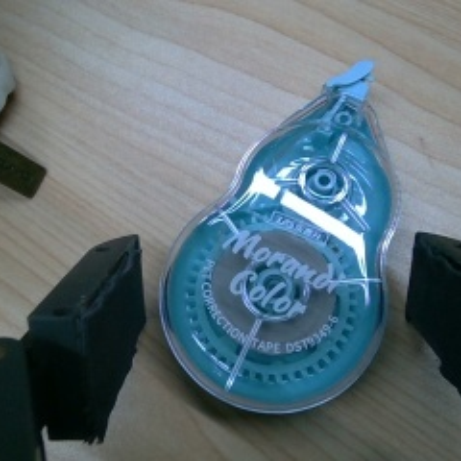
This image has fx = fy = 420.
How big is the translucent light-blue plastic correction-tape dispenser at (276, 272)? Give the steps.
True size: about 7.1 cm
Edge pixels: (263, 412), (291, 117)
Size in pixels = sqrt((291 - 263)^2 + (412 - 117)^2) = 296 px
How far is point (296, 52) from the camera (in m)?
0.13
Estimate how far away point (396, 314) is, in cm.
10.5
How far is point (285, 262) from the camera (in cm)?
9.3
